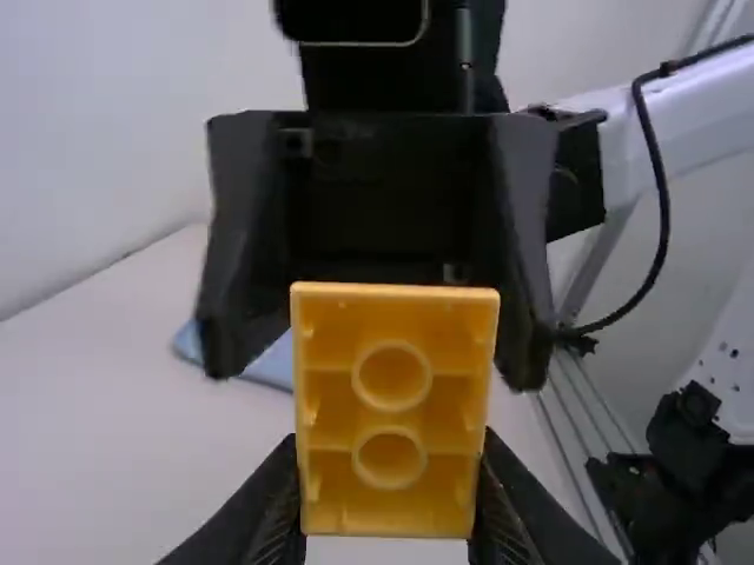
What is the depth value of the block at (391, 412)?
about 7.7 cm
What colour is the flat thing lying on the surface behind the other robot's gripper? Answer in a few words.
Light blue
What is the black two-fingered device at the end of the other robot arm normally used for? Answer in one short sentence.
It is used for gripping and holding objects.
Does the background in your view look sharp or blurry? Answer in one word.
Blurry
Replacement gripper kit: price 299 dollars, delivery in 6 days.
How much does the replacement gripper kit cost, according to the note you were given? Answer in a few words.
299 dollars
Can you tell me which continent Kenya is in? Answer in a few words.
Africa
Not the length, the width: how wide is the block at (391, 412)?
about 3.2 cm
